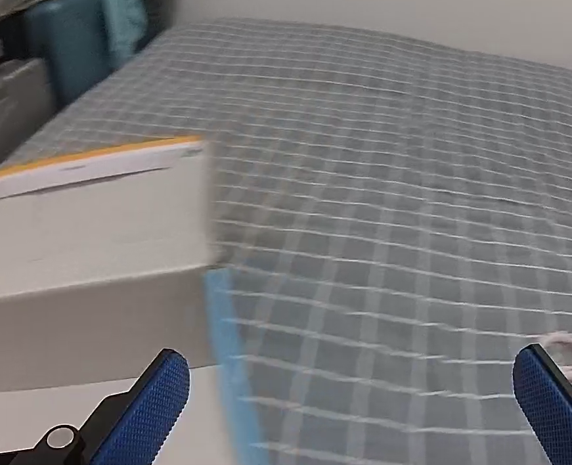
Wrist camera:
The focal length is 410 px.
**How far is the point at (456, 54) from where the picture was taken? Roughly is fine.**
That's 37 inches.

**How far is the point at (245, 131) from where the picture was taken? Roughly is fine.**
That's 27 inches.

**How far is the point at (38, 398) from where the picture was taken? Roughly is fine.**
That's 12 inches.

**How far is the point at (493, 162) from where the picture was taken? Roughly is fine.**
That's 24 inches.

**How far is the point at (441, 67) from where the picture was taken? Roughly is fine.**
That's 35 inches.

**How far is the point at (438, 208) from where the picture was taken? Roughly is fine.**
That's 20 inches.

